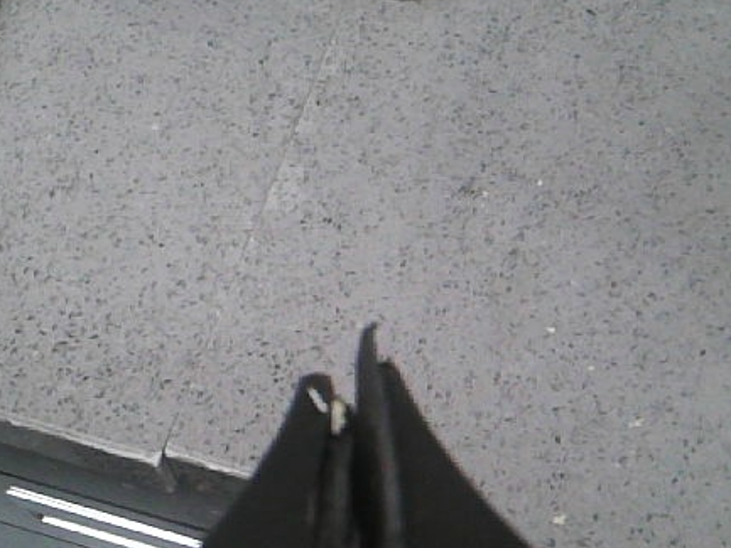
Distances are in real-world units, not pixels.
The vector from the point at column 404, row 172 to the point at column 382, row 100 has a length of 4.3 centimetres.
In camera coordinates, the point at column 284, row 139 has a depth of 37.1 centimetres.
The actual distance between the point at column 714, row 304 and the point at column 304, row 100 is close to 19.6 centimetres.
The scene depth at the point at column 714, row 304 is 34.3 centimetres.
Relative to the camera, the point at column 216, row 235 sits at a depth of 34.6 centimetres.
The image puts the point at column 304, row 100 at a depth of 38.3 centimetres.
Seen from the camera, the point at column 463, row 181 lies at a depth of 36.6 centimetres.
